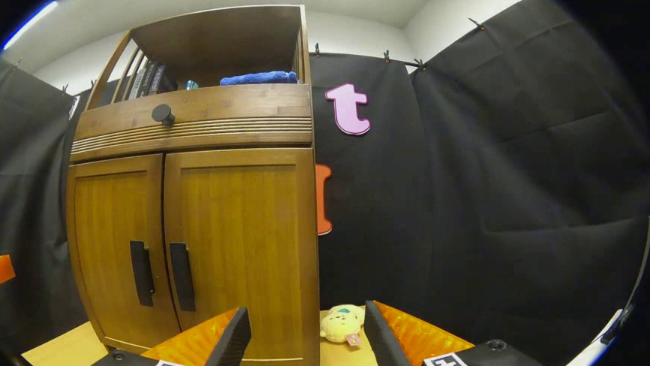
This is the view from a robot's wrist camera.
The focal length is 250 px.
Tell me which of pixel [183, 294] and pixel [157, 192] is more distant from the lens.
Pixel [157, 192]
Could you estimate how far pixel [350, 195] is from the camera in inches? No need to be exact. Say it as you would aloud.
Forty-one inches
Pixel [359, 365] is how far from the camera in inches? No need to be exact. Say it as you would aloud.
Eighteen inches
Distance from camera to pixel [152, 214]: does it exceed 6 inches? True or false?
True
Tell me the distance between the camera and pixel [409, 287]. (Unit: inches) No need to be exact. Say it as you would aloud.
Thirty-nine inches
